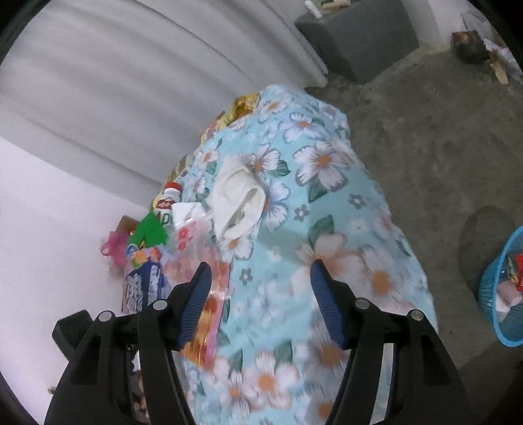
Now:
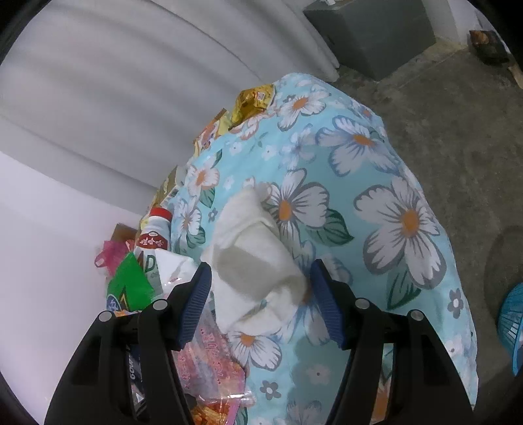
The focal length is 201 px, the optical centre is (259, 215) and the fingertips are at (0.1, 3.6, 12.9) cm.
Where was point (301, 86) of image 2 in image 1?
[276, 94]
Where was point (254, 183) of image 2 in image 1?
[242, 155]
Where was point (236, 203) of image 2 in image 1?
[229, 162]
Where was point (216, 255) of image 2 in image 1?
[216, 192]
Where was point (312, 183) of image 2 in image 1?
[272, 149]
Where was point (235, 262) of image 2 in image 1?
[227, 189]
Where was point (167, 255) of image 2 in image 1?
[182, 204]
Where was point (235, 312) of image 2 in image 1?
[225, 217]
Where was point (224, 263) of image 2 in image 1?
[221, 191]
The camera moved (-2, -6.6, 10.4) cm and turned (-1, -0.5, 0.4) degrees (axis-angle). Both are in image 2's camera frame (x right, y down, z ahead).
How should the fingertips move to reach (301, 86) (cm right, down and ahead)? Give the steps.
Same point in image 1: (276, 94)
Lens distortion: too large to triangulate
Estimated depth ≈ 20.5 cm
Right of the camera ≈ 5.2 cm
Down from the camera ≈ -15.8 cm
Offset = (right, down, depth) - fingertips = (5.2, -15.8, 20.5) - (0.1, 3.6, 12.9) = (5.1, -19.4, 7.6) cm
Between the fingers? no
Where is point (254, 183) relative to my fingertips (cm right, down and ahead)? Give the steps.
Same point in image 1: (242, 155)
Lens distortion: too large to triangulate
Estimated depth ≈ 18.8 cm
Right of the camera = (x - centre x) × depth / focal length = (254 - 259) × 18.8 / 201 = -0.5 cm
Down from the camera = (y - centre y) × depth / focal length = (183 - 215) × 18.8 / 201 = -3.0 cm
Offset = (right, down, depth) - fingertips = (-0.5, -3.0, 18.8) - (0.1, 3.6, 12.9) = (-0.6, -6.6, 5.9) cm
Between the fingers? no
